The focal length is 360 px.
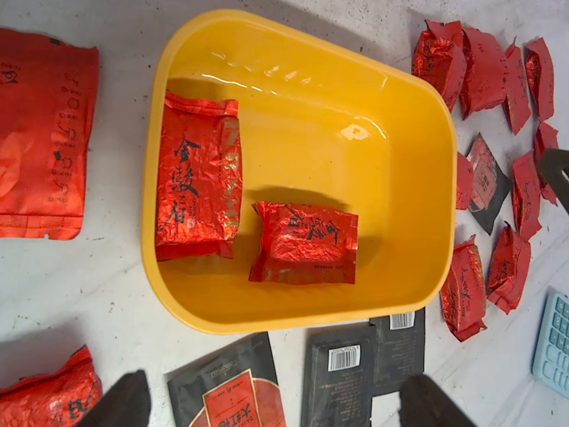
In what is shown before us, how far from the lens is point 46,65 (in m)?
0.187

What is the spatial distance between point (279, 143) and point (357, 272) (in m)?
0.125

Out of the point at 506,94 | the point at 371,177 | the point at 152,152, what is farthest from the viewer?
the point at 506,94

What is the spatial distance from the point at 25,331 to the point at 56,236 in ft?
0.168

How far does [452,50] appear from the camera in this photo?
33.7 centimetres

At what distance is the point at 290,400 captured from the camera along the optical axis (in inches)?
11.70

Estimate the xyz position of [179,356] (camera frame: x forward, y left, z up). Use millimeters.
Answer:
(247, 71, -89)

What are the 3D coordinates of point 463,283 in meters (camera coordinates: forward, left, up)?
(0.390, -0.189, -0.068)

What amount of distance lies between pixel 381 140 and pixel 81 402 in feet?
0.960

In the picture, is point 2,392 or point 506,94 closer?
point 2,392

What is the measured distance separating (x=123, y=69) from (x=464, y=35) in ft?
1.180

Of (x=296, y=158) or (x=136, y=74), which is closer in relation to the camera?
(x=136, y=74)

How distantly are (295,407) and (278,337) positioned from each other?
58mm

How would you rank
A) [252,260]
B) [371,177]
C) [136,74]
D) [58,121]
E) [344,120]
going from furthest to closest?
[371,177]
[344,120]
[252,260]
[136,74]
[58,121]

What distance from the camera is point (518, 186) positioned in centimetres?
46.7

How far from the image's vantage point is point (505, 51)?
0.448m

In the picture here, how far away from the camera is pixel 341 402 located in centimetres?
32.1

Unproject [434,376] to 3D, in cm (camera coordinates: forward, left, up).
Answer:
(40.1, -16.1, -16.3)

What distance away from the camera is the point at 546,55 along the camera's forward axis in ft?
1.640

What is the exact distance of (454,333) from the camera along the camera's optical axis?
0.390 meters

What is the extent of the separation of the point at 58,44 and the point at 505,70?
0.431m

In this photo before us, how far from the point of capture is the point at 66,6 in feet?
0.661

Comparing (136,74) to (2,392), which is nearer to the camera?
(2,392)
